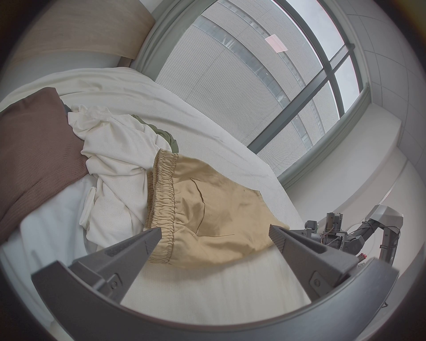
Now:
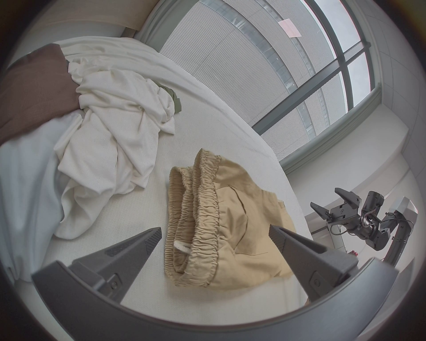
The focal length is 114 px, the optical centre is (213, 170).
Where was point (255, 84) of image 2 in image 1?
[248, 104]
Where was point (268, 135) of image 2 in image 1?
[266, 151]
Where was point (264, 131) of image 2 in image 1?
[261, 148]
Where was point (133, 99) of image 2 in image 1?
[136, 163]
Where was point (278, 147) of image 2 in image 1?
[276, 161]
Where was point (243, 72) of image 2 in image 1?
[236, 93]
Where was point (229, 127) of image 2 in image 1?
[225, 154]
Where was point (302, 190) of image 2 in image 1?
[303, 201]
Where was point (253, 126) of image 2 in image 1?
[249, 144]
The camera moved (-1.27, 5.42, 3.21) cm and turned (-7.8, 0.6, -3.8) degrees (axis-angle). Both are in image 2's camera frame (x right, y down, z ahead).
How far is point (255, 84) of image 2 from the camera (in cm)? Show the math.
In image 1: (248, 104)
Lens distortion: too large to triangulate
Depth by eye ≈ 98.5 cm
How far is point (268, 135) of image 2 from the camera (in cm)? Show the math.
In image 1: (266, 151)
Lens distortion: too large to triangulate
Depth by eye ≈ 137.0 cm
